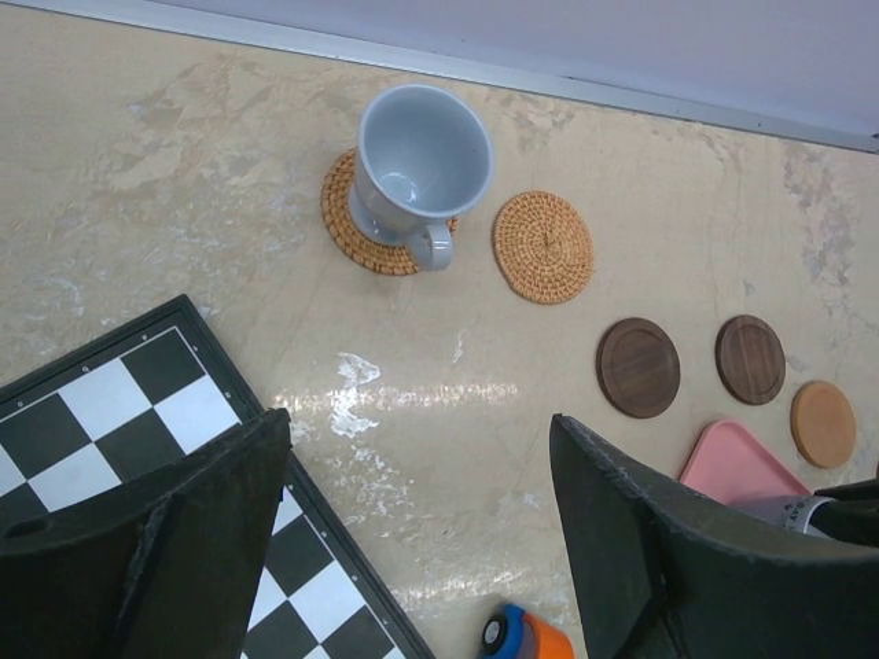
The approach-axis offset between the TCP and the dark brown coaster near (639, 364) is 0.215 m.
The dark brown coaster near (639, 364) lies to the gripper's right.
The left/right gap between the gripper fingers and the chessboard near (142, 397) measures 0.174 m left.
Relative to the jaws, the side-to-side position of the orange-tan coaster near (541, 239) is 0.090 m right.
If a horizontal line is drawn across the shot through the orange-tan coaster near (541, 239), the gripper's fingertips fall below it.
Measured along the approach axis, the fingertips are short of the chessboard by 0.104 m.
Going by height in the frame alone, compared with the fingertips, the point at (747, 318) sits higher.
